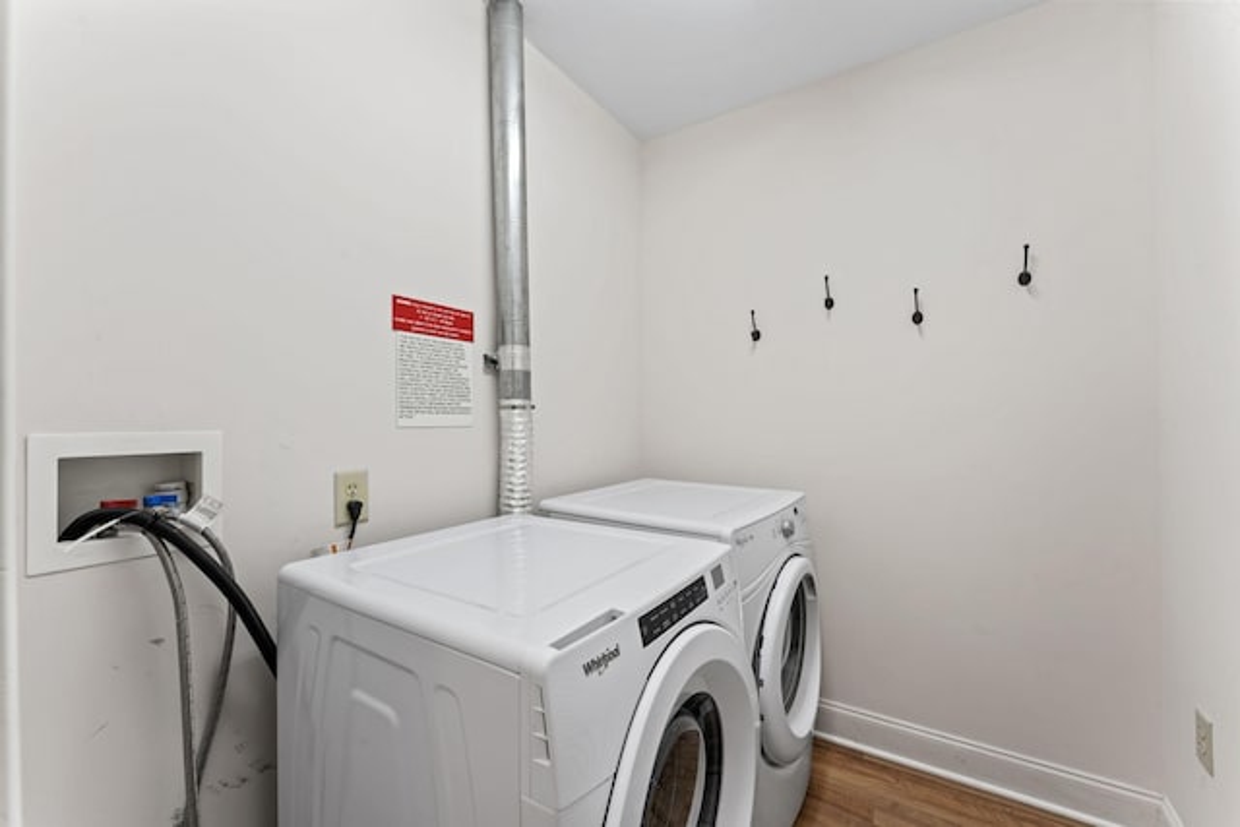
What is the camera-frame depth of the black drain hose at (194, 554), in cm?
81.5
